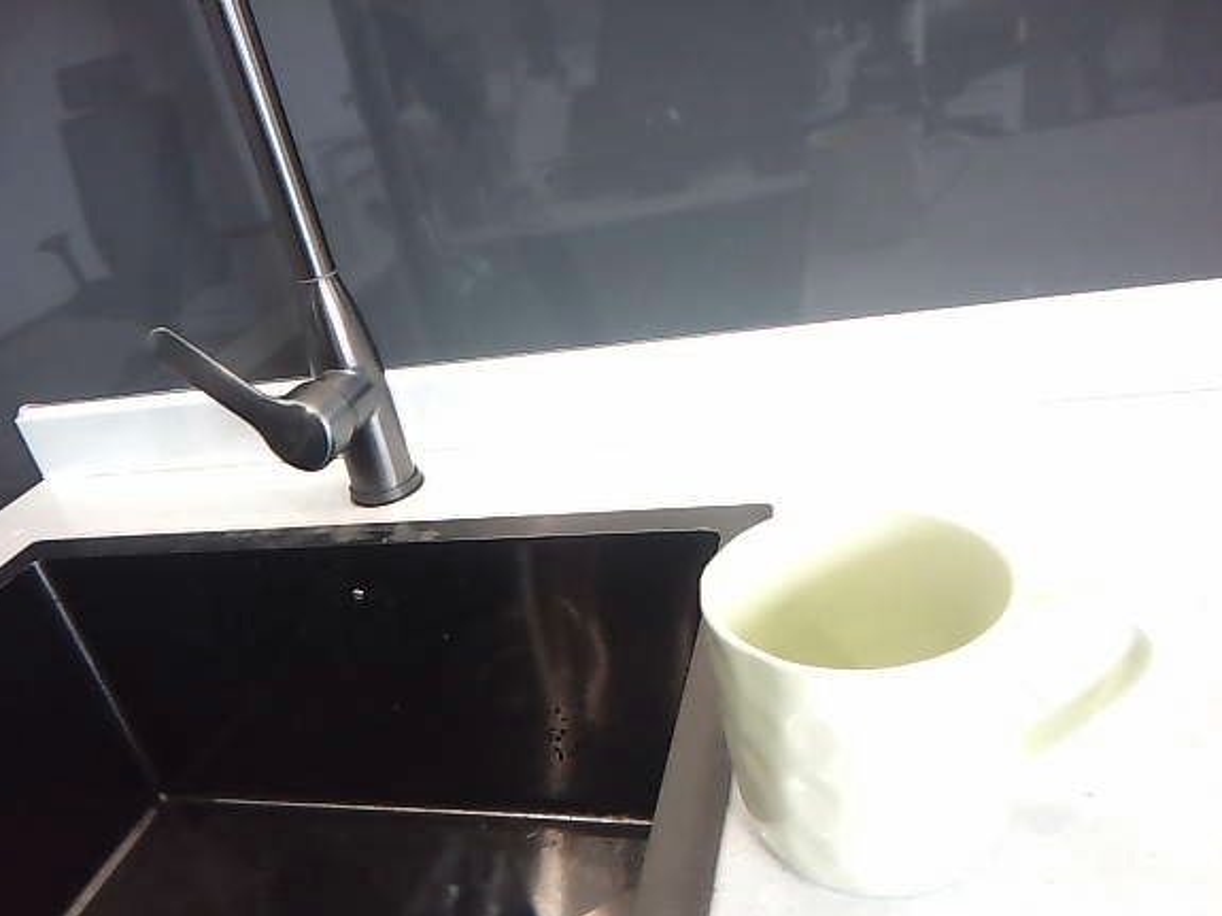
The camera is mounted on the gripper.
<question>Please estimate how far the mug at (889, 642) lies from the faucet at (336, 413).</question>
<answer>About 0.346 m</answer>
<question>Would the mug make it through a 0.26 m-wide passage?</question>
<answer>Yep</answer>
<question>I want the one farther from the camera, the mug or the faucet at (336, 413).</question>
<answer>The faucet</answer>
